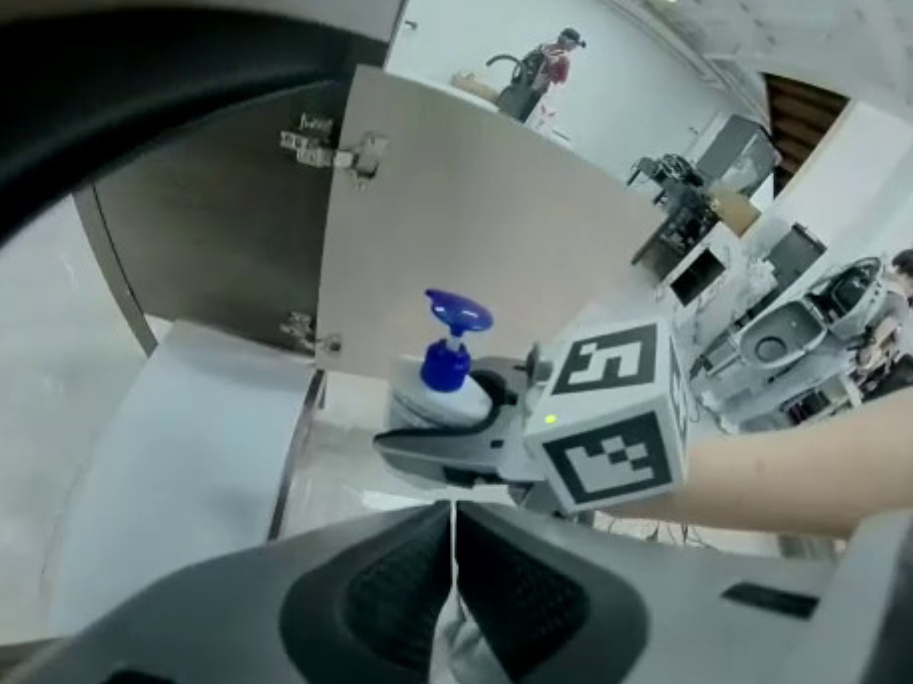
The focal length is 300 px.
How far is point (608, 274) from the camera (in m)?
0.376
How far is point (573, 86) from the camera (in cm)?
305.5
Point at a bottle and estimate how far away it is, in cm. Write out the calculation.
Position in the image: (435, 391)
Endpoints: (439, 292), (439, 425)
Span in pixels = 425 − 292 = 133 px
True span ≈ 8.6 cm
Depth = focal length × true span / span in pixels = 300 × 8.6 / 133 = 19.4 cm
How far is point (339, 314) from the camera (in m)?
0.418
